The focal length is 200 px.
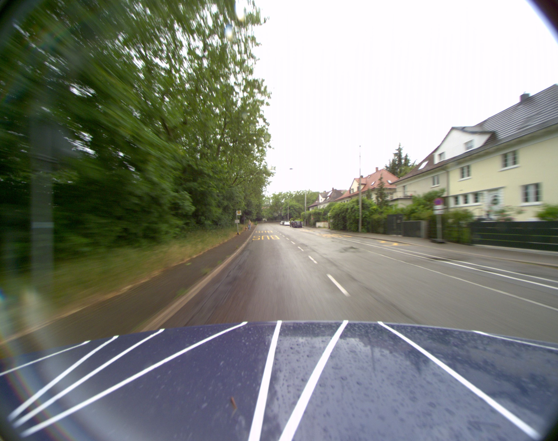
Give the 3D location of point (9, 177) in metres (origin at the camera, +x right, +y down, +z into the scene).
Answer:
(-6.38, -1.06, 4.62)

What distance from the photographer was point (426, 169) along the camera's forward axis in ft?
81.2

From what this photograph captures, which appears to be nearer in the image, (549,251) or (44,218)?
(44,218)

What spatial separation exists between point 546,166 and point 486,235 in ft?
32.8

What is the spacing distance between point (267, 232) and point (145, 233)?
61.4ft

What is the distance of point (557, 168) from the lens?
12.8 metres

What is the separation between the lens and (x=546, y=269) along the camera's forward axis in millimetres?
6035

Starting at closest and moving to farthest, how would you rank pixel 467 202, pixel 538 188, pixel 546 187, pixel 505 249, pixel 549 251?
pixel 549 251 < pixel 505 249 < pixel 546 187 < pixel 538 188 < pixel 467 202

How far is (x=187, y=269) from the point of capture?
653 centimetres

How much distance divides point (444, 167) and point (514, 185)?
6.91 m

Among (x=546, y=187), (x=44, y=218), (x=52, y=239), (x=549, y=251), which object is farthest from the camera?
(x=546, y=187)

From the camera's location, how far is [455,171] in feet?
66.4

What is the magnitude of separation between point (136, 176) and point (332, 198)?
60.0 meters

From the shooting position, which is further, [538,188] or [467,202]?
[467,202]

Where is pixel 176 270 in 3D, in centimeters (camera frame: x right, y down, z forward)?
(-342, 157, 644)

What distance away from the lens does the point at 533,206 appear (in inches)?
553

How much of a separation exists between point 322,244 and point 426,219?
7885 mm

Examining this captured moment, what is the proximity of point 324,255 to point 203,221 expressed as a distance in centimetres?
948

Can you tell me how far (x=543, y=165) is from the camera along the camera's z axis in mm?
13523

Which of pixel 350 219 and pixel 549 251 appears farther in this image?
pixel 350 219

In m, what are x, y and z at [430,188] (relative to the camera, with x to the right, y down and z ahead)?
(18.16, -4.09, 23.61)

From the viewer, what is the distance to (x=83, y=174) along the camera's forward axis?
3953 mm

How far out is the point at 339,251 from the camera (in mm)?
10319
